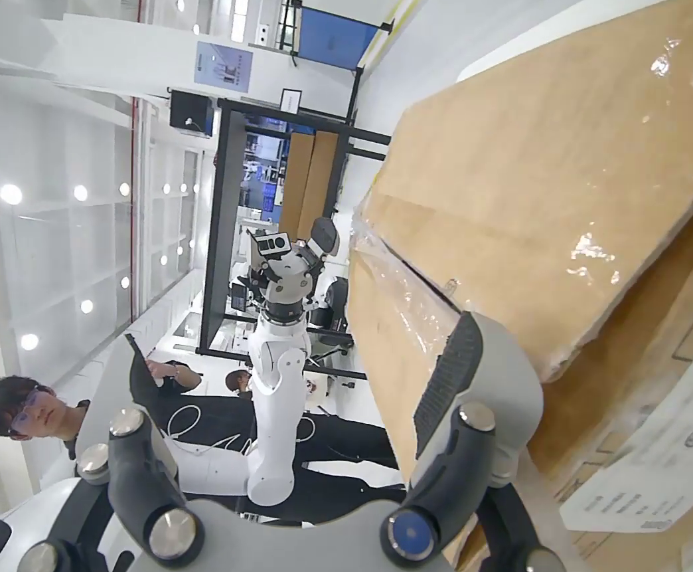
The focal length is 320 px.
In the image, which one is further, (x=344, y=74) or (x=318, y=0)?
(x=344, y=74)

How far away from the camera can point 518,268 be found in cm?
13.3

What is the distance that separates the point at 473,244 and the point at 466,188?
0.038 metres

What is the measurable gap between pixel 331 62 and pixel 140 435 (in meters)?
4.759

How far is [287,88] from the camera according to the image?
152.24 inches

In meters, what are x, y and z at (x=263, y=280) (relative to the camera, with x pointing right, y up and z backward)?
(-0.116, 0.004, -0.442)

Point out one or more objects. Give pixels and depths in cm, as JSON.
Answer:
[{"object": "box", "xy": [522, 215], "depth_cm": 13.8}]

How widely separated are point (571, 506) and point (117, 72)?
5.134 meters

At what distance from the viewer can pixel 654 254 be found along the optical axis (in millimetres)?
89

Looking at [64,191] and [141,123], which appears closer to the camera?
[64,191]

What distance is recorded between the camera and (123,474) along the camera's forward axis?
2.38 inches

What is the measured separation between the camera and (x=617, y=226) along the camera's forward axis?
10.0cm

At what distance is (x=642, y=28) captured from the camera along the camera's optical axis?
104 mm

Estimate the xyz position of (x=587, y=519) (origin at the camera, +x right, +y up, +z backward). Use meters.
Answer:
(0.098, -0.095, -0.130)

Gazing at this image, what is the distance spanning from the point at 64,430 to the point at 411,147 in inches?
50.00

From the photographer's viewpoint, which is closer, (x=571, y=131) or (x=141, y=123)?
(x=571, y=131)

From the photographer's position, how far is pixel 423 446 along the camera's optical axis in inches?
3.18

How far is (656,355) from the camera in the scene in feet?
0.301
